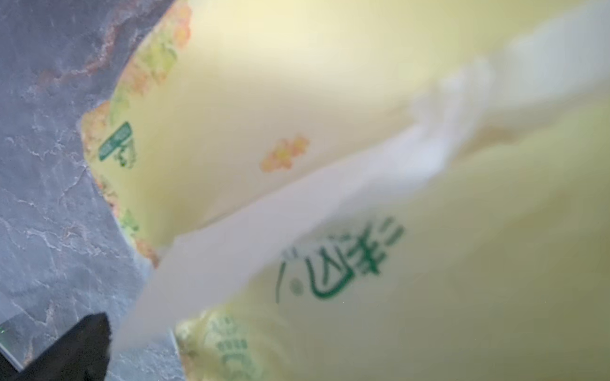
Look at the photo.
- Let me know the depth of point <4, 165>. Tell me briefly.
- 18.1cm or so.
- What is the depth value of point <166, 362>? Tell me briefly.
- The depth is 16.3cm.
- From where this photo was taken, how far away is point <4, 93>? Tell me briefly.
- 16.1cm, roughly.
